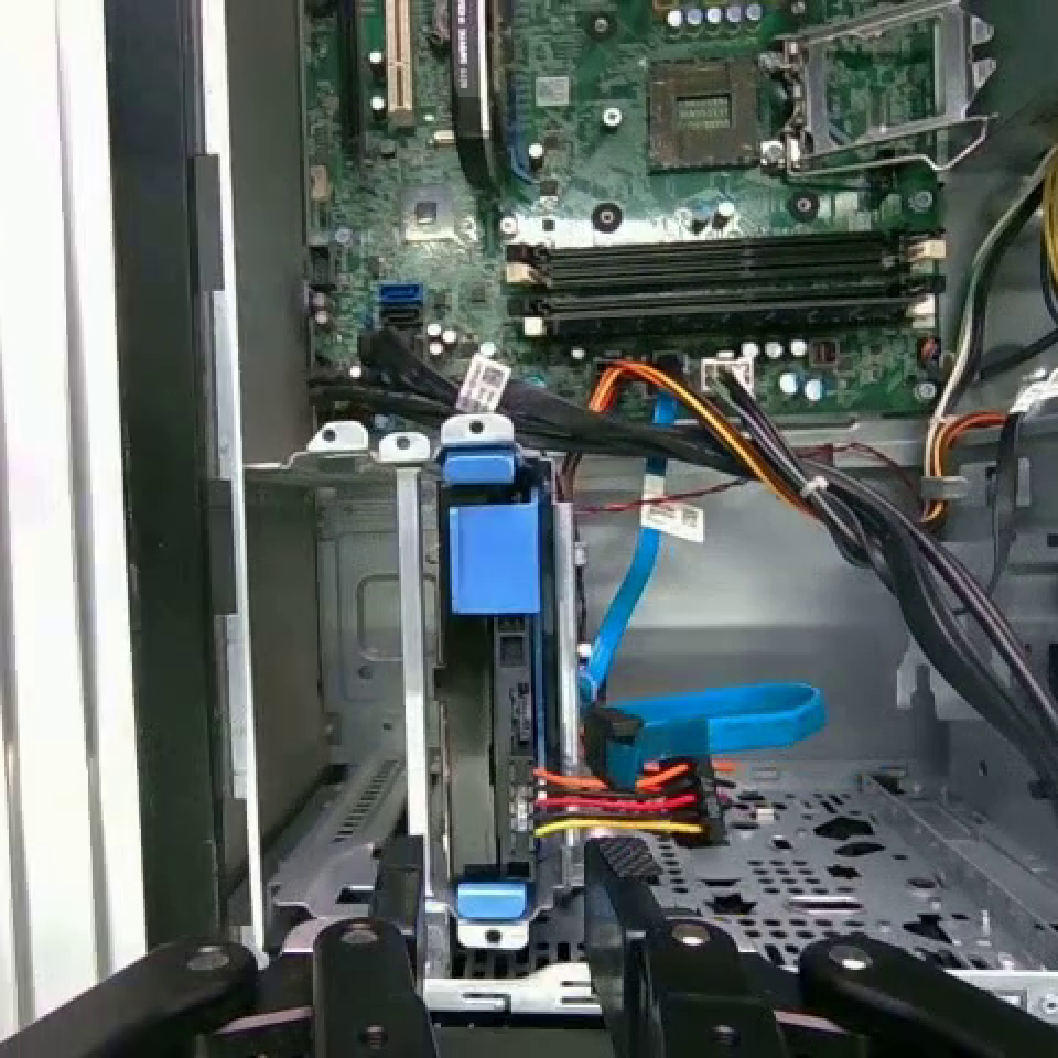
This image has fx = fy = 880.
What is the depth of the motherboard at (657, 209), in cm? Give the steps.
Physical size ≈ 24.4 cm
Edge pixels: (309, 209), (937, 209)
Size in pixels = 937 - 309 = 628 px
Depth = focal length × physical size / size in pixels = 880 × 24.4 / 628 = 34.2 cm
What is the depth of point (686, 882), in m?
0.272
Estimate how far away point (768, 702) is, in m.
0.232
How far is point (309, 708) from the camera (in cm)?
34.1
